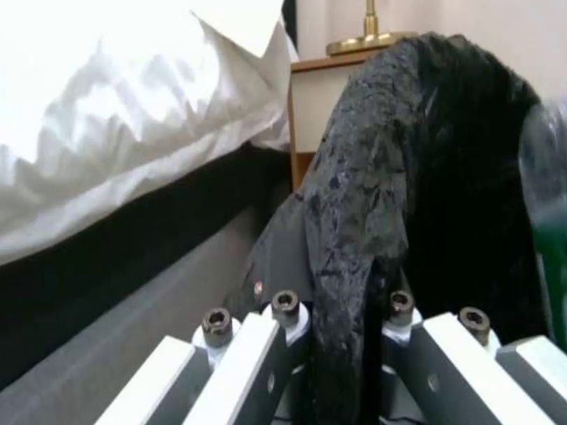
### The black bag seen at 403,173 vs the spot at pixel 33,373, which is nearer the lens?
the black bag seen at 403,173

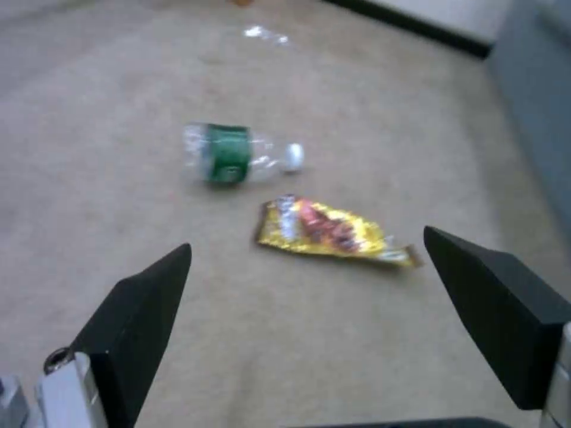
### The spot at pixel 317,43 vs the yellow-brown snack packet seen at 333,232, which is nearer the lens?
the yellow-brown snack packet seen at 333,232

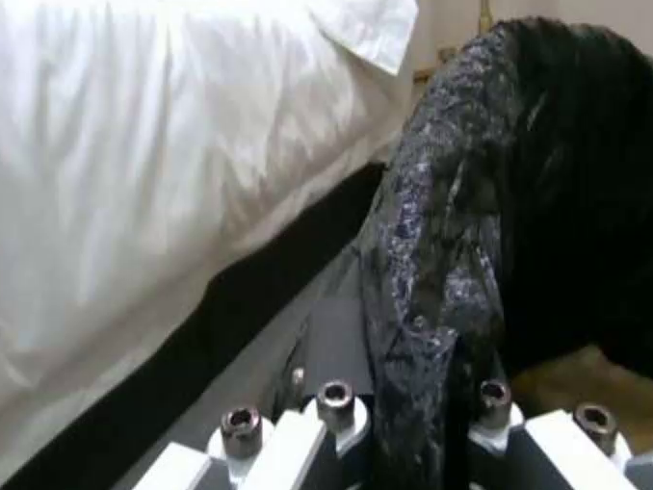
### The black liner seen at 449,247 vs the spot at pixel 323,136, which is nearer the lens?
the black liner seen at 449,247

